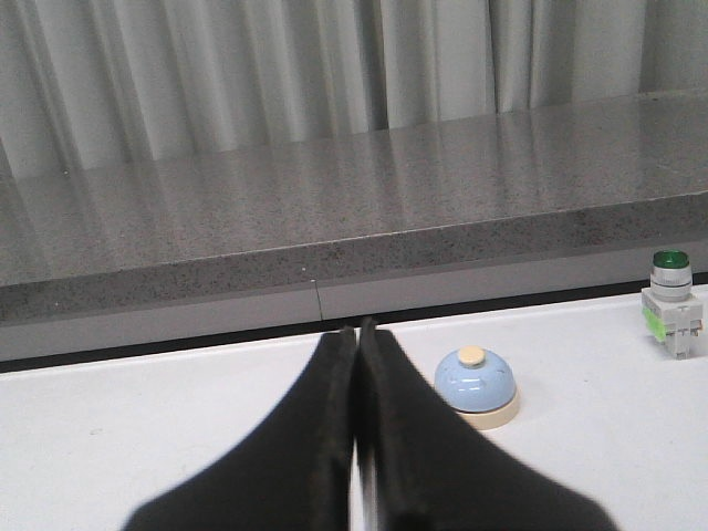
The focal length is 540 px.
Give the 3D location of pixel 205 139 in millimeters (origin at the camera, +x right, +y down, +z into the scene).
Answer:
(-324, -219, 1178)

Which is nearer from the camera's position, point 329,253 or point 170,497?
point 170,497

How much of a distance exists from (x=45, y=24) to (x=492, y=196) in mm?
949

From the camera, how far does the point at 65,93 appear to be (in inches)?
43.72

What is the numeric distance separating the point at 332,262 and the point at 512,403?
0.689 ft

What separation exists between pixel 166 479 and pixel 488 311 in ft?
1.067

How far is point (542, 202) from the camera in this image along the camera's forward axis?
53.3cm

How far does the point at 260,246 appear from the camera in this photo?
0.531m

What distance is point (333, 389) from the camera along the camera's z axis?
0.093m

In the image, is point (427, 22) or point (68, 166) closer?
point (427, 22)

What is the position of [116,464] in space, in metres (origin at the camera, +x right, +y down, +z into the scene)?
(-0.179, 0.168, 0.411)

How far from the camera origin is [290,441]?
0.244 ft

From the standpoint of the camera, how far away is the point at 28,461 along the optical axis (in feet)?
1.412

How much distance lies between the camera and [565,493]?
0.063 meters

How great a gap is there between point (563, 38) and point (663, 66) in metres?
0.242

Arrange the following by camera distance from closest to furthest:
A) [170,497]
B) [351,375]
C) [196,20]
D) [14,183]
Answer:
[170,497] → [351,375] → [196,20] → [14,183]

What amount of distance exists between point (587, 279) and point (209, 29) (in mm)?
861

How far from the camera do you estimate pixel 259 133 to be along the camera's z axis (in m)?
1.183

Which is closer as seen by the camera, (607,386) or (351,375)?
(351,375)

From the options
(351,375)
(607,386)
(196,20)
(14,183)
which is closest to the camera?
(351,375)

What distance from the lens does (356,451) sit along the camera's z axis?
0.364 ft

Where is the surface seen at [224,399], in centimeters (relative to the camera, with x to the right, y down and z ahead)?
(-11.2, 13.6, 46.8)
